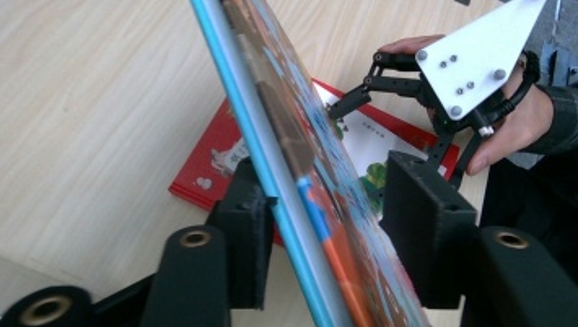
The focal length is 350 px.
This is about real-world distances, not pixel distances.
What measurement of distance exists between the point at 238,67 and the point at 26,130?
33.0 centimetres

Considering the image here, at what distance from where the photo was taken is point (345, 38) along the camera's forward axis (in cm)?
42.3

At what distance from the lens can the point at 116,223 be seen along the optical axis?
0.310 meters

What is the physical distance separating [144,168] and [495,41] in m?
0.299

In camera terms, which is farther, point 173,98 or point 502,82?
point 173,98

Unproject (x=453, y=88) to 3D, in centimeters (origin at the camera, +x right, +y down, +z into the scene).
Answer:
(10.7, -4.9, 22.6)

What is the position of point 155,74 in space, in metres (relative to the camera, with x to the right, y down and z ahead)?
(-0.138, -0.093, 0.368)

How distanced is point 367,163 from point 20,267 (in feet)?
0.999

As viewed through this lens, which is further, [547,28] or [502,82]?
[547,28]

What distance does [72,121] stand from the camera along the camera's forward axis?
33.7 cm

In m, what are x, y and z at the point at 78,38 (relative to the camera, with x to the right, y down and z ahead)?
(-0.219, -0.131, 0.370)

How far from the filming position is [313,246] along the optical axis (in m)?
0.074

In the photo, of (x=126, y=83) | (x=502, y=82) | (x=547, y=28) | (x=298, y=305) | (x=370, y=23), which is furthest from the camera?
(x=547, y=28)

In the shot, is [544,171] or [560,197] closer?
[560,197]

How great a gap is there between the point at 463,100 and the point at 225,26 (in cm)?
18.6

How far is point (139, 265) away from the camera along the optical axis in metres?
0.301

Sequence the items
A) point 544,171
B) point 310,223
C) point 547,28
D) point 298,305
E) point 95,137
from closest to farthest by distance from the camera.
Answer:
point 310,223
point 298,305
point 95,137
point 544,171
point 547,28

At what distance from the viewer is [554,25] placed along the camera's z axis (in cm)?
149.9

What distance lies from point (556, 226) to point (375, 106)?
280 millimetres

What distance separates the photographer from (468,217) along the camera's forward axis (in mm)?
74

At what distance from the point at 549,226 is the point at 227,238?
19.60 inches

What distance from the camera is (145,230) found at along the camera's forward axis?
0.312m

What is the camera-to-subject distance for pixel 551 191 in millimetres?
454
